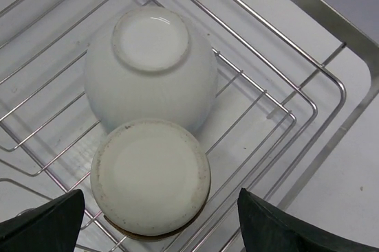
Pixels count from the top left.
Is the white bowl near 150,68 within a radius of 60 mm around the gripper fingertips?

no

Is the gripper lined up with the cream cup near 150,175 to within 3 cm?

yes

